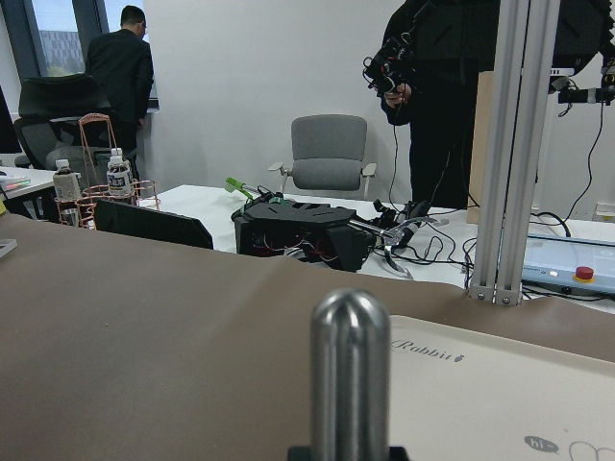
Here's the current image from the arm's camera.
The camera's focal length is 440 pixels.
Given the point at [504, 193] and the point at [143, 256], return the one farther from the camera.
The point at [143, 256]
Tell me the distance between the camera and the point at [195, 40].
111.3 inches
Give me the depth of the point at [532, 411].
17.4 inches
I'd like the distance from the camera to the point at [286, 376].
20.1 inches
What distance separates the point at [435, 214] from the camera?
51.2 inches
